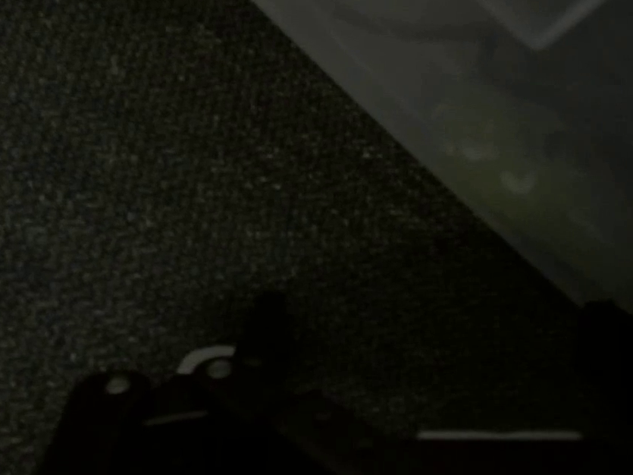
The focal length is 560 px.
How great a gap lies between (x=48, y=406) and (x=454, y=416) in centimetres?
10.5

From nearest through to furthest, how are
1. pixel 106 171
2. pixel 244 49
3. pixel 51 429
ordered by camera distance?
pixel 51 429 → pixel 106 171 → pixel 244 49

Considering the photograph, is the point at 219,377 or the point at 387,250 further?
the point at 387,250

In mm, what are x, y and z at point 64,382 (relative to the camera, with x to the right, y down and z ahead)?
(-61, 35, 135)

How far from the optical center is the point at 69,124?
0.16m

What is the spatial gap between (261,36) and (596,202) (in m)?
0.12

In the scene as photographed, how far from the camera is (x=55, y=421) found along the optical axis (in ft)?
0.43

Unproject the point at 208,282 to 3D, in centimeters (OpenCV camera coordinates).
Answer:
(-2.9, 1.2, 15.1)

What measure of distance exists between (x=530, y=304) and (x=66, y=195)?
0.451ft

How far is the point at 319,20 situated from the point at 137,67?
5.8cm

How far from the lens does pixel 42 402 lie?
13.2 cm

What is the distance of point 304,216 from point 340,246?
1.4 centimetres

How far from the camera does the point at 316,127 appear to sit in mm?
174

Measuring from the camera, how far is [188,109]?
167mm

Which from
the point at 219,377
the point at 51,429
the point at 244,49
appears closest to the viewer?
the point at 219,377

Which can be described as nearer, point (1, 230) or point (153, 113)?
point (1, 230)

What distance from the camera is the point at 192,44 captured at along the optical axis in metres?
0.17

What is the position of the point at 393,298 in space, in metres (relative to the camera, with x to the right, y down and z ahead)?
(0.022, 0.018, 0.161)

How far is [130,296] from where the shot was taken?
5.71 inches

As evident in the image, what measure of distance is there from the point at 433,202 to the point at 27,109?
0.393 feet

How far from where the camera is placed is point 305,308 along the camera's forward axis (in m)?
0.15

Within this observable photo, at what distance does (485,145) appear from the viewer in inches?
6.64
